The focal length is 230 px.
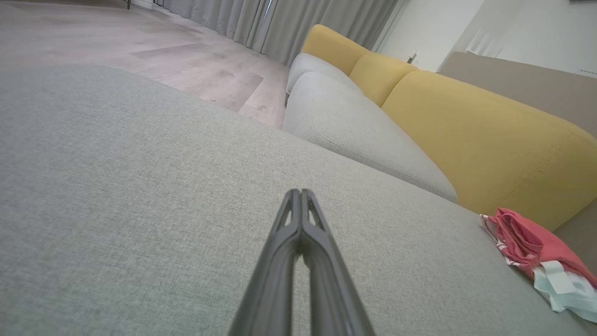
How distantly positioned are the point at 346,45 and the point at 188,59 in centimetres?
164.3

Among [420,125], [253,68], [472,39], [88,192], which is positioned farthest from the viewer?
[253,68]

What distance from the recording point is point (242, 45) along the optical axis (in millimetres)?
3163

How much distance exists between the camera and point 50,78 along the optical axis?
9.63 inches

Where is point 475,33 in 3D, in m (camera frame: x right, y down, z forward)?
(1.247, -1.014, 1.528)

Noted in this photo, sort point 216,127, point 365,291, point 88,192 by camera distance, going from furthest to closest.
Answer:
point 216,127 > point 365,291 > point 88,192

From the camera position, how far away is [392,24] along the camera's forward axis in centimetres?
281.9

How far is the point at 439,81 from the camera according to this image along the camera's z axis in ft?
3.833

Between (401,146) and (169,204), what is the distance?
744mm

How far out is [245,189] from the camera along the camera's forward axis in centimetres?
22.5

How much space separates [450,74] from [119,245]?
1.950 m

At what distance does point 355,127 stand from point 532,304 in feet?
1.778

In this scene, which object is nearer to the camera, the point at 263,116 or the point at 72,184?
the point at 72,184

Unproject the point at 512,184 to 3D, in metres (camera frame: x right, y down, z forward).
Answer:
(0.639, 0.020, 0.654)

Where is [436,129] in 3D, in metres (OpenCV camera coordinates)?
(0.624, -0.218, 1.013)

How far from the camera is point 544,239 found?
1.208 ft

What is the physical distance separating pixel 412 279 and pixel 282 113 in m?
1.531

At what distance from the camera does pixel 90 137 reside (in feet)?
0.643

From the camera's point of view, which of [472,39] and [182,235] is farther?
[472,39]

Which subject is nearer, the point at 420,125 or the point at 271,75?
the point at 420,125

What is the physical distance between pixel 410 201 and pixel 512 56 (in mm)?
1803

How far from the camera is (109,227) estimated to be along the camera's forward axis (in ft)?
0.472

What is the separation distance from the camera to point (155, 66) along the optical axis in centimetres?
131.2
